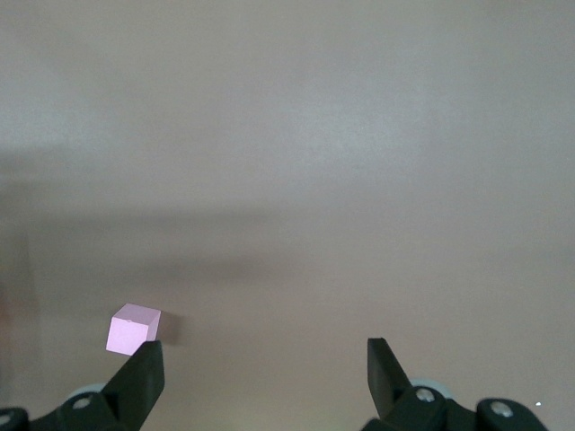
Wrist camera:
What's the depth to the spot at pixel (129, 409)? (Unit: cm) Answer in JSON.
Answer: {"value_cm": 12}
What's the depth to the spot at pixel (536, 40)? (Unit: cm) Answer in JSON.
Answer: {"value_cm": 55}
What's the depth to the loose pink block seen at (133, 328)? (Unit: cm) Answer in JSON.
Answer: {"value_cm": 56}
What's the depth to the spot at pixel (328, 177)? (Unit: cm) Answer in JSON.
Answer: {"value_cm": 59}
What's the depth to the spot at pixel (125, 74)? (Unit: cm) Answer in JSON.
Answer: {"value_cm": 56}
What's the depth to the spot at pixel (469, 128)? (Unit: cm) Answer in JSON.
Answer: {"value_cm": 57}
